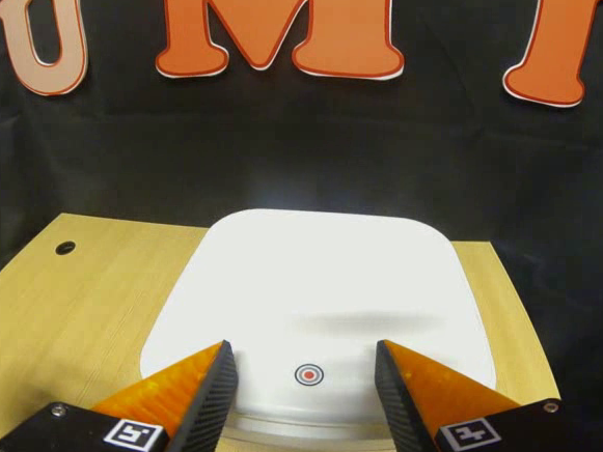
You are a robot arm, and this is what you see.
Operator: Compute the depth of the surface at 157,178 in camera coordinates.
A: 37.2 inches
B: 22.7 inches
Robot: B
Operator: Which one is closer up, the surface at 37,243 or the surface at 97,57?
A: the surface at 97,57
B: the surface at 37,243
Robot: A
Operator: Checking: how far is the surface at 432,415 from my camera right now?
A: 1.1 inches
B: 1.6 inches
C: 2.3 inches
D: 3.3 inches
Robot: D
Operator: Is the surface at 467,66 further back in the scene than the surface at 240,195?
A: No
B: Yes
Robot: A
